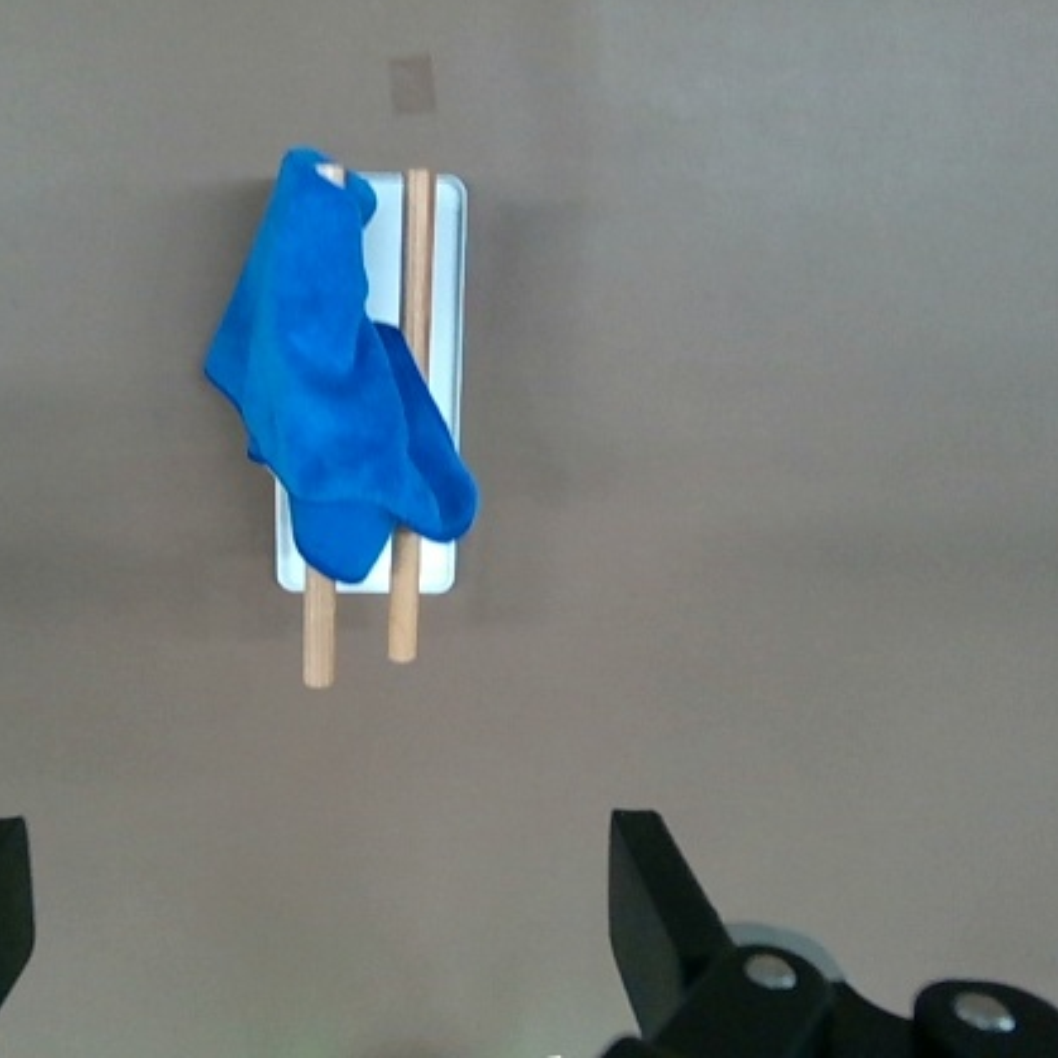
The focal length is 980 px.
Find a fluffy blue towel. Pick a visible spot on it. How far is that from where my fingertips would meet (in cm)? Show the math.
Where the fingertips would meet: at (325, 833), depth ≈ 16.4 cm
Fluffy blue towel: at (324, 387), depth ≈ 42.1 cm
Ahead = object depth − fingertip depth = 42.1 − 16.4 = 25.7 cm
Right of the fingertips ≈ -1.6 cm
Down from the fingertips ≈ -9.5 cm
Distance = √(ahead² + right² + down²) = √(25.7² + (-1.6)² + (-9.5)²) = 27.4 cm
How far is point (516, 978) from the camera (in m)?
0.66
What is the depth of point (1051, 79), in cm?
53.6
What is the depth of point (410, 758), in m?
0.62
